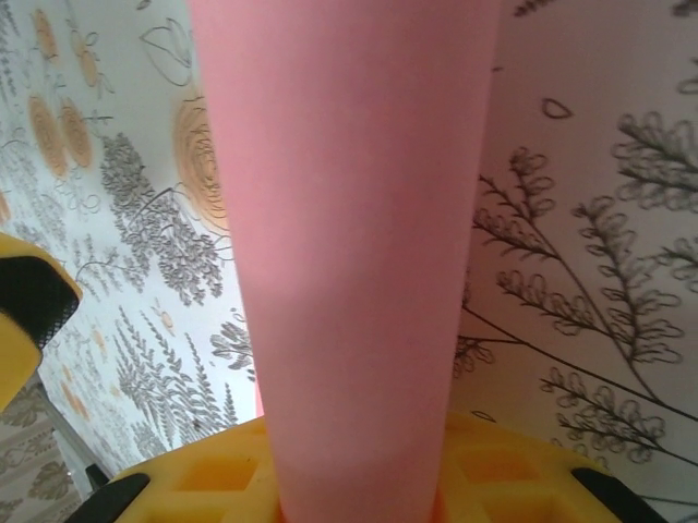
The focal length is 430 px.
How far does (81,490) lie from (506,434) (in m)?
0.771

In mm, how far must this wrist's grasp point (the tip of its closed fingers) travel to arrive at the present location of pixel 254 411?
78

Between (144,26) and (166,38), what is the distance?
0.47 inches

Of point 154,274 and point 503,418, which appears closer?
point 503,418

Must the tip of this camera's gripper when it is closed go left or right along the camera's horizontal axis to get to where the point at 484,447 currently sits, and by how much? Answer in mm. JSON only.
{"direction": "right", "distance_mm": 21}

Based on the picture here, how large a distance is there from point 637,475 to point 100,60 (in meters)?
0.189

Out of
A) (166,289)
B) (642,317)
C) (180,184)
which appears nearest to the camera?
(642,317)

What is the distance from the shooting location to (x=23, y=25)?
0.183 m

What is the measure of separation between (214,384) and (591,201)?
0.157 m

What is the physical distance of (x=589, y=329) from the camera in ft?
0.223

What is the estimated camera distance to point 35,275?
9.4 centimetres

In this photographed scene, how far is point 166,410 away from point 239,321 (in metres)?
0.125

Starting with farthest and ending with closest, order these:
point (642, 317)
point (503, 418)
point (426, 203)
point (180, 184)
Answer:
point (180, 184) → point (503, 418) → point (642, 317) → point (426, 203)

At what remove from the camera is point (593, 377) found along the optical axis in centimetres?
7.0

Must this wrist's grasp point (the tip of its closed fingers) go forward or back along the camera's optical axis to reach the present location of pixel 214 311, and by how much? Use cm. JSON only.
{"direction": "forward", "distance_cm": 6.0}

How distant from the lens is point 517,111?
0.211 ft

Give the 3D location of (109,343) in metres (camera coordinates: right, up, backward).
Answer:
(-0.151, -0.051, -0.263)

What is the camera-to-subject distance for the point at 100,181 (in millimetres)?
184

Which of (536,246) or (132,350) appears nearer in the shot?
(536,246)

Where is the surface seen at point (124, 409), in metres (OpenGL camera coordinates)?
(-0.158, -0.103, -0.293)

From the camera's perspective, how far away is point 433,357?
4.8 centimetres

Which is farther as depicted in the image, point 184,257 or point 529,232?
point 184,257

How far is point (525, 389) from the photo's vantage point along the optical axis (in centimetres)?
8.0

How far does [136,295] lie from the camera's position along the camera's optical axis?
201mm

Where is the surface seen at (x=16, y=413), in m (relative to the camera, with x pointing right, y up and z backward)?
(-0.485, -0.220, -0.608)

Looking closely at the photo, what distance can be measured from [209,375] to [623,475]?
0.148 metres

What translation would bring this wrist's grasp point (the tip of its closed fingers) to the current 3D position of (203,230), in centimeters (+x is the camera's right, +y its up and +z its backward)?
(-5.0, 4.6, -4.6)
